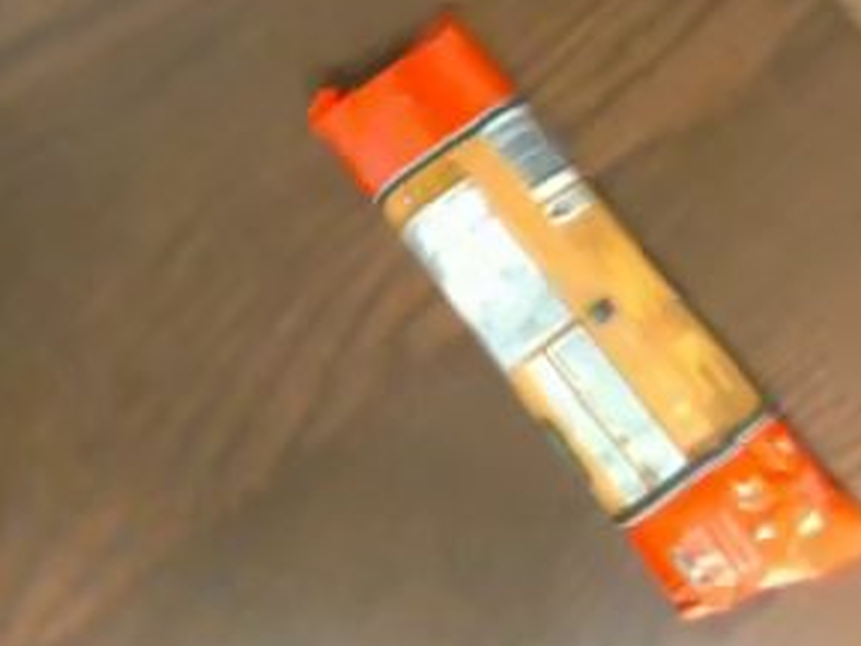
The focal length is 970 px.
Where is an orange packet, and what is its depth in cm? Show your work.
Location: (739, 521)
Opposite edges: (372, 78), (789, 582)
Apparent size = sqrt((789 - 372)^2 + (582 - 78)^2) = 654 px
Physical size ≈ 29.0 cm
Depth = focal length * physical size / apparent size = 970 * 29.0 / 654 = 43.0 cm
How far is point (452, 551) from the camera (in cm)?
44.4
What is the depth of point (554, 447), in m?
0.449
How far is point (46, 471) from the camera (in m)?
0.464
